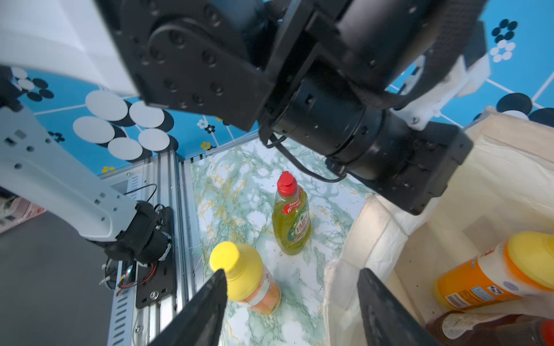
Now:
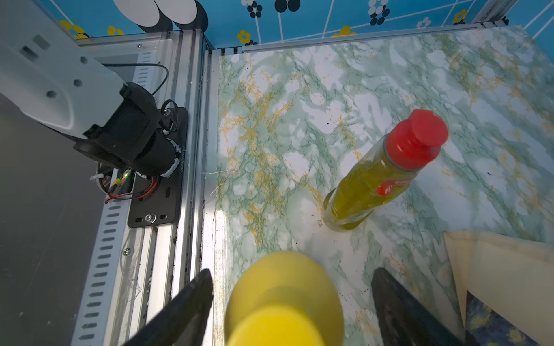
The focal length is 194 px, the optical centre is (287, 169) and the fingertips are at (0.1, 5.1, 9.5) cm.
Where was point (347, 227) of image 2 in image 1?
[295, 248]
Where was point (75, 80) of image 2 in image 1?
[114, 208]
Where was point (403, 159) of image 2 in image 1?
[285, 192]
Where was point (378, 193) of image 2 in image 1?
[284, 213]
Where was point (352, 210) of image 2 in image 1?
[284, 231]
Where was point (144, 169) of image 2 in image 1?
[146, 257]
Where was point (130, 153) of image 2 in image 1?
[140, 245]
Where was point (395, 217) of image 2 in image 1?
[329, 231]
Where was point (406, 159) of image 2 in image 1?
[286, 192]
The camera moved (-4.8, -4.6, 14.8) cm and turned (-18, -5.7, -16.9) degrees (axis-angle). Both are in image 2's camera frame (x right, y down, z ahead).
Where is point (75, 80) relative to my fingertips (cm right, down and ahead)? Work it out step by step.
Same point in image 1: (114, 208)
Lens distortion: small
Corrected for the turn = (114, 208) rotated by (18, 5.7, 16.9) degrees = (147, 100)
Disparity in x = 147 − 75 = 72 px
Pixels from centre = 147 − 287 = -140 px
Depth = (focal length × move right − pixels from centre × move ahead) ÷ disparity = (194 × (-4.8) − (-140) × 14.8) ÷ 72 = (-931.2 − (-2072)) ÷ 72 = 1140.8 ÷ 72 = 15.8 cm
Right of the camera ≈ -17.4 cm
Down from the camera ≈ -6.8 cm
From the fingertips = (right, down, depth) − fingertips = (-17.4, -6.8, 15.8) − (0.1, 5.1, 9.5) = (-17.5, -11.9, 6.3) cm
Between the fingers? no
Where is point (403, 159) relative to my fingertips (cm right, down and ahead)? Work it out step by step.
Same point in image 1: (285, 192)
Lens distortion: small
Corrected for the turn = (285, 192) rotated by (18, 5.7, 16.9) degrees = (307, 133)
Disparity in x = 307 − 403 = -96 px
Pixels from centre = 307 − 287 = 20 px
Depth = (focal length × move right − pixels from centre × move ahead) ÷ disparity = (194 × (-4.8) − 20 × 14.8) ÷ (-96) = (-931.2 − 296) ÷ (-96) = -1227.2 ÷ (-96) = 12.8 cm
Right of the camera = (x − centre x) × depth ÷ focal length = (403 − 287) × 12.8 ÷ 194 = 7.7 cm
Down from the camera = (y − centre y) × depth ÷ focal length = (159 − 169) × 12.8 ÷ 194 = -0.7 cm
From the fingertips = (right, down, depth) − fingertips = (7.7, -0.7, 12.8) − (0.1, 5.1, 9.5) = (7.6, -5.8, 3.3) cm
Between the fingers? no
